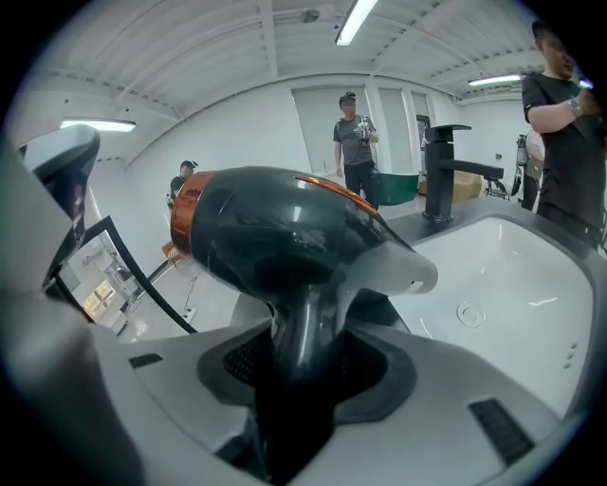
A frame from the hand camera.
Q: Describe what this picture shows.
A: A wide-angle view shows a dark hair dryer with copper-coloured trim near a white sink with a black tap, with several people standing in a white-walled room behind.
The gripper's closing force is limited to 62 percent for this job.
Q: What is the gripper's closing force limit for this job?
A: The closing force limit is 62 percent.
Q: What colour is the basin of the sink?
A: White
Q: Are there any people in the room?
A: Yes, several people are in the room.
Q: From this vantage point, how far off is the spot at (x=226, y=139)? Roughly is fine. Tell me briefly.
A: Measured from the camera, the spot at (x=226, y=139) is 2.0m away.
